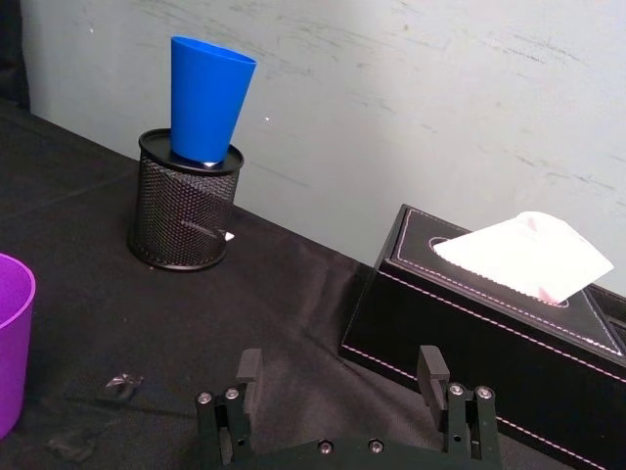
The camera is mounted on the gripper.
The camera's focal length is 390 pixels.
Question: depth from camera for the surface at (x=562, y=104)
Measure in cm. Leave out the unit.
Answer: 53.0

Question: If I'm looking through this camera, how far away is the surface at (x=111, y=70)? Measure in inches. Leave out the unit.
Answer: 30.3

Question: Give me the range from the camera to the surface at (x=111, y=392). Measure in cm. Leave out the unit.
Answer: 22.3

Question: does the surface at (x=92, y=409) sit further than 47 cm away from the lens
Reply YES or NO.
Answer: NO

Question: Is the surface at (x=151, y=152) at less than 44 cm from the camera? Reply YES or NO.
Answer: YES

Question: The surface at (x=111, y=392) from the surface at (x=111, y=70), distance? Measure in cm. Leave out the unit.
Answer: 74.8

